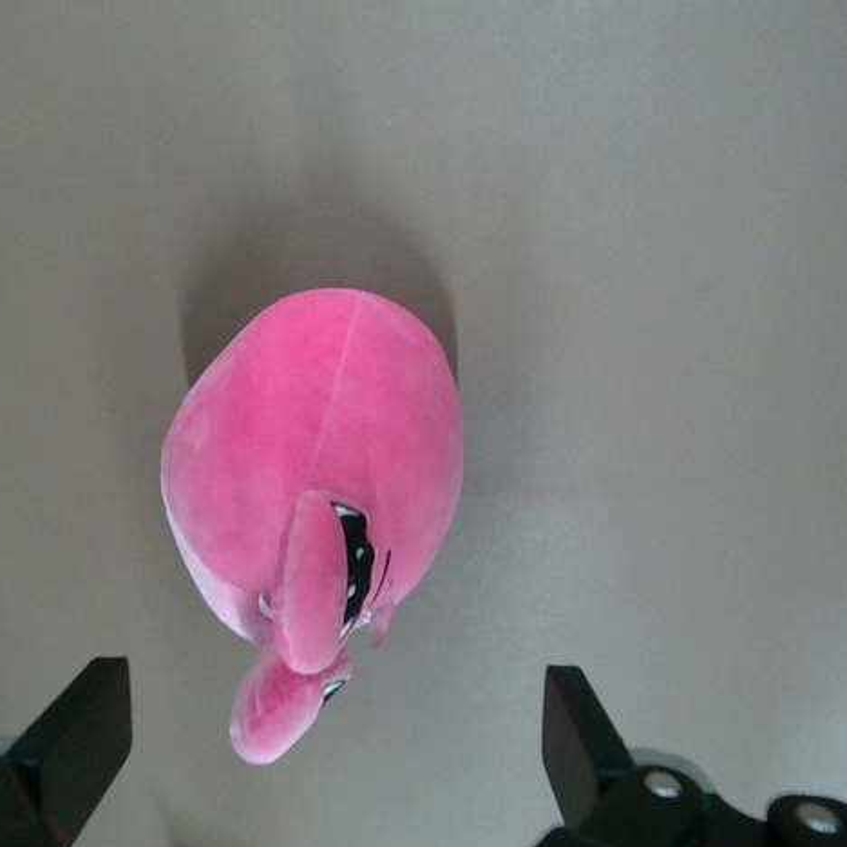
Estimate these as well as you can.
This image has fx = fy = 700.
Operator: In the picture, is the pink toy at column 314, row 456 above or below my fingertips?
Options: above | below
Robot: above
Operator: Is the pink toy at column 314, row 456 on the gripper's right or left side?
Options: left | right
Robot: left
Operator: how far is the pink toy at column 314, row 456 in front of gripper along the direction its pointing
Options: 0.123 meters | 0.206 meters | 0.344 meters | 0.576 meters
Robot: 0.123 meters
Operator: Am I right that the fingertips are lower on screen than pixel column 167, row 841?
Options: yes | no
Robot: no
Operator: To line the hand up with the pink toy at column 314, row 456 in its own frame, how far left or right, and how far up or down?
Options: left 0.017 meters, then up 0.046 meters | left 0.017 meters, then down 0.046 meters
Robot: left 0.017 meters, then up 0.046 meters
